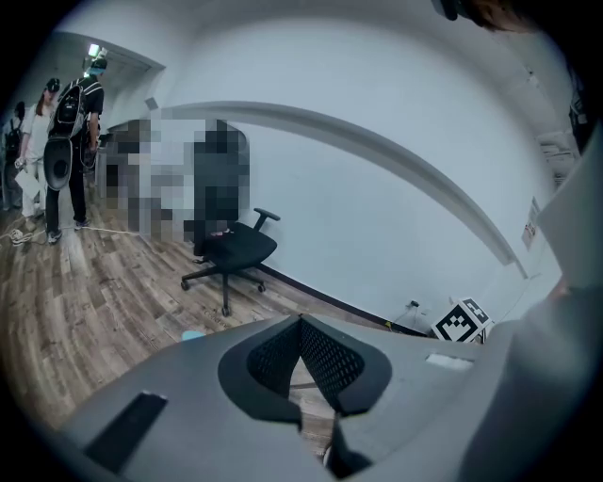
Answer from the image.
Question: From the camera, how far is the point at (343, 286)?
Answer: about 131.8 cm

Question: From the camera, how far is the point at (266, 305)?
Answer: about 109.2 cm

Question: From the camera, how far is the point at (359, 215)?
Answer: about 109.4 cm

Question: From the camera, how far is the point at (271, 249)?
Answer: about 107.5 cm

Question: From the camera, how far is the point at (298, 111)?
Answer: about 87.3 cm

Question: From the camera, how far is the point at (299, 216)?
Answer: about 122.3 cm

